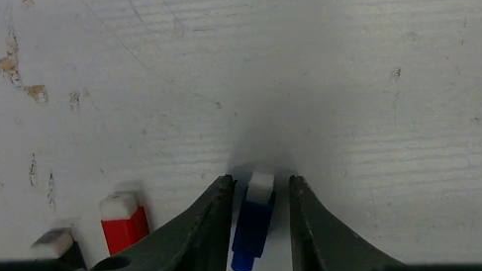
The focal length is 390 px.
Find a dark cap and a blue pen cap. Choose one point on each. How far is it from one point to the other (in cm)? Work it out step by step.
Dark cap: pixel (54, 241), depth ≈ 15.2 cm
Blue pen cap: pixel (252, 221), depth ≈ 14.2 cm
Difference across the image ≈ 8.1 cm
Depth difference = 15.2 - 14.2 = 1.0 cm
Straight-line distance = sqrt(difference across the image^2 + depth difference^2) = sqrt(8.1^2 + 1.0^2) = 8.2 cm
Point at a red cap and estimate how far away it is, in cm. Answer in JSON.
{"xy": [124, 226], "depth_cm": 14.7}
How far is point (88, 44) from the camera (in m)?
0.140
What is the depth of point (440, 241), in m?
0.154
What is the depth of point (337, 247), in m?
0.083
